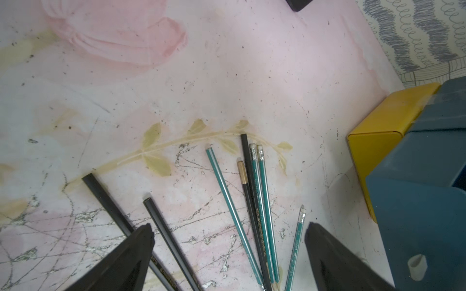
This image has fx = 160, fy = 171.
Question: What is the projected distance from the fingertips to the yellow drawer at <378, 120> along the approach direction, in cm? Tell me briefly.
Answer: 20.5 cm.

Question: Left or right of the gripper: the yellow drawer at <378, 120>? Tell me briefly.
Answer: Should be right.

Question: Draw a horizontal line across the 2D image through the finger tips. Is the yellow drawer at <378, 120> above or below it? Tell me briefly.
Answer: In the 2D image, the yellow drawer at <378, 120> is above the finger tips.

